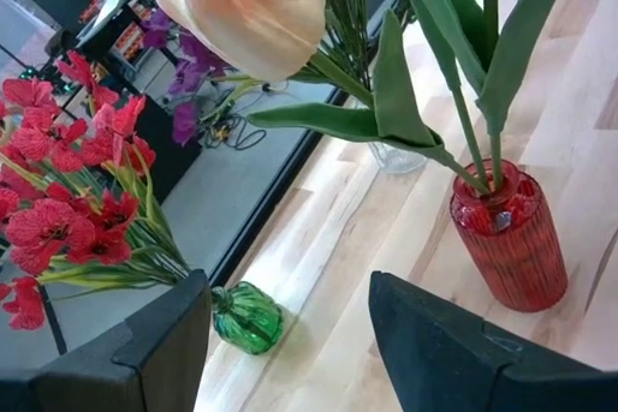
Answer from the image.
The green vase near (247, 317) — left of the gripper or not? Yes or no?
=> yes
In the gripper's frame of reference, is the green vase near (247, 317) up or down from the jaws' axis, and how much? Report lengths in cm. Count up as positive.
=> -18.1
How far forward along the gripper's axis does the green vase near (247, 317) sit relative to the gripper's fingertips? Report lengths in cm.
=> 25.3
